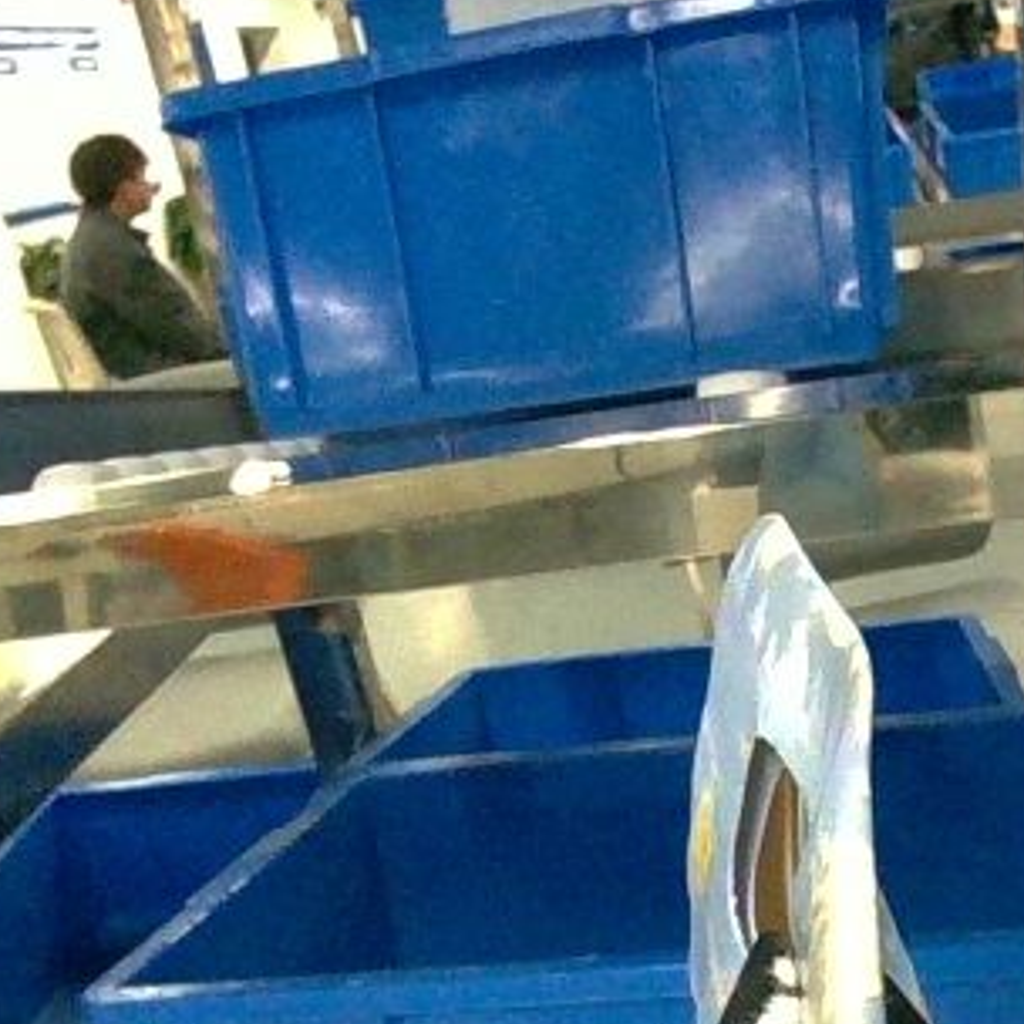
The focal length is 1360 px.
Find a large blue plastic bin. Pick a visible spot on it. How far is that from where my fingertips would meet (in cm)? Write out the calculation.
Where the fingertips would meet: pixel (800, 978), depth ≈ 10.0 cm
Large blue plastic bin: pixel (621, 200), depth ≈ 64.0 cm
Forward = object depth - fingertip depth = 64.0 - 10.0 = 54.0 cm
Right of the fingertips ≈ -3.8 cm
Down from the fingertips ≈ -24.6 cm
Total distance = sqrt(forward^2 + right^2 + down^2) = sqrt(54.0^2 + (-3.8)^2 + (-24.6)^2) = 59.5 cm
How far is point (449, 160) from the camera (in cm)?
64.5
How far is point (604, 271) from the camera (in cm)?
65.1
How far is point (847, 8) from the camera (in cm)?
61.0
